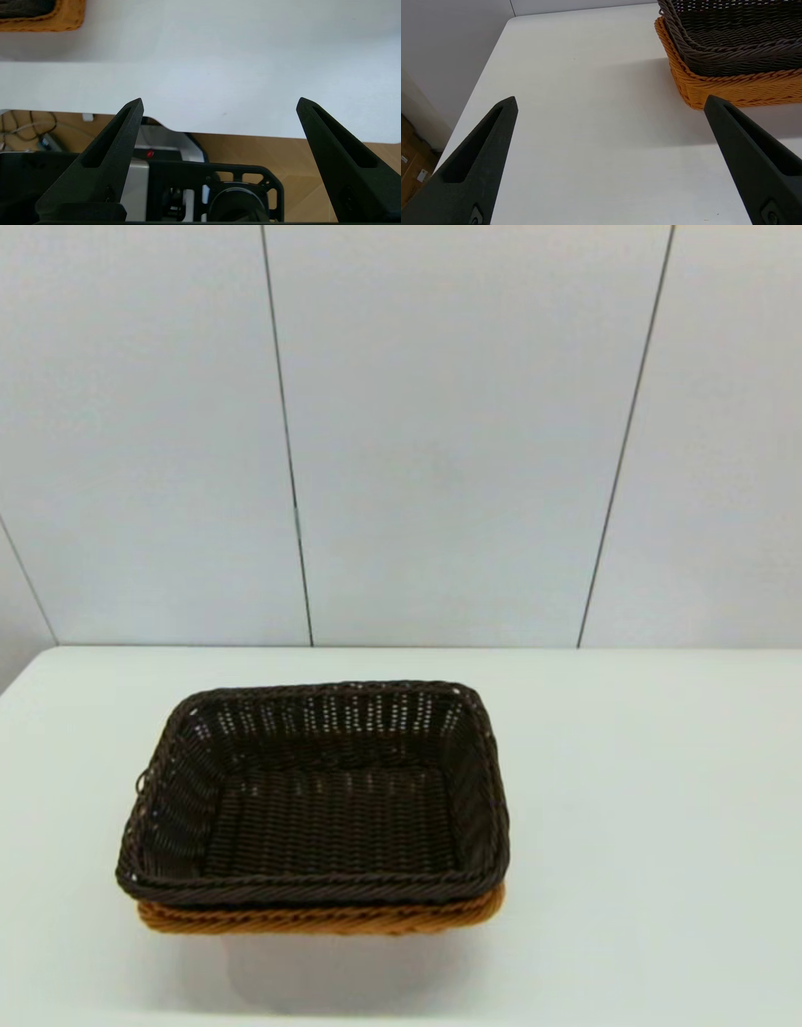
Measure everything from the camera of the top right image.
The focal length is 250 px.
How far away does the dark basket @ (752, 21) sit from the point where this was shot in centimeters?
That's 47.9 cm.

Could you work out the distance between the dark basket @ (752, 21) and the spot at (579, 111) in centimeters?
Just about 37.3 cm.

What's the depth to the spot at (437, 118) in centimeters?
89.6 cm.

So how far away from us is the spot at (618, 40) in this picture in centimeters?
Around 55.7 cm.

